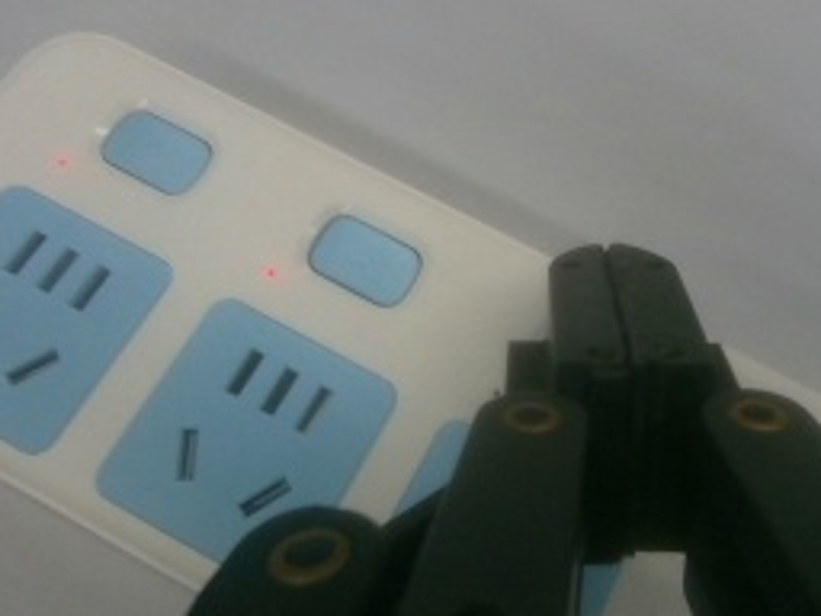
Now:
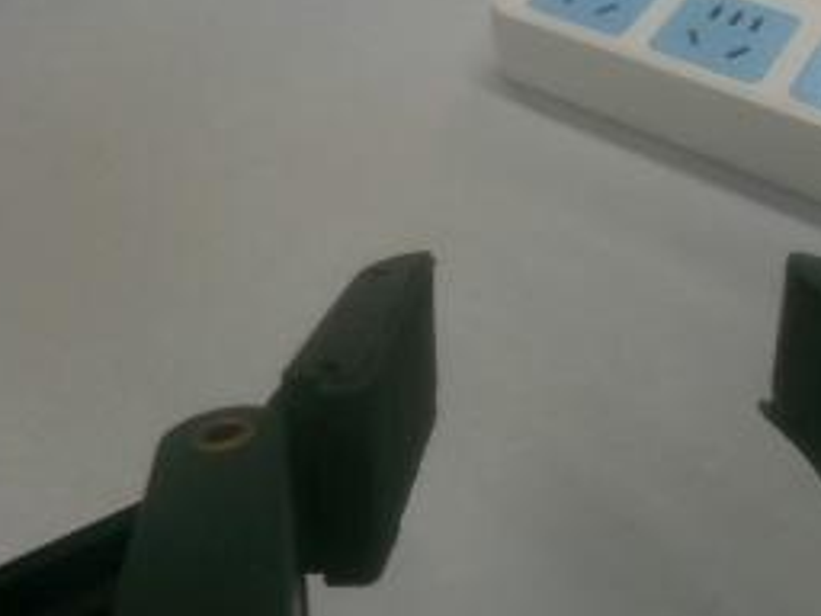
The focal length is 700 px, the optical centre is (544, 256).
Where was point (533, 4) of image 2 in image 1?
out of view
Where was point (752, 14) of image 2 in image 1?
[312, 378]
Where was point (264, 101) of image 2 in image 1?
out of view
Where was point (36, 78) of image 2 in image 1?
out of view
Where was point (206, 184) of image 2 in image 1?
out of view
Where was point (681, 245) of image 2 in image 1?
out of view
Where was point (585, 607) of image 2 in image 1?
out of view
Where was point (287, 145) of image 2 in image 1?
out of view
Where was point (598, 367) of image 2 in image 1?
out of view
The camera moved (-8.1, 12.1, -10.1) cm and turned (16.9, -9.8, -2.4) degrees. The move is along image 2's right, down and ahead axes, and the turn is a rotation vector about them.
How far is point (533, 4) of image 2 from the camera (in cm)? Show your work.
Match in image 1: out of view, so can't triangulate
Depth ≈ 21.5 cm
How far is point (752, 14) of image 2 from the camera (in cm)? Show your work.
Match in image 1: (312, 378)
Lens distortion: small
With the camera's turn undone = (312, 378) rotated by (-16.9, 9.8, 2.4) degrees = (414, 590)
Disparity in y = 590 − 14 = 576 px
Pixels from centre = 590 − 256 = 334 px
Depth = (focal length × move down − pixels from centre × move ahead) / disparity = (700 × 12.1 − 334 × (-10.1)) / 576 = (8470 − (-3373.4)) / 576 = 11843.4 / 576 = 20.6 cm
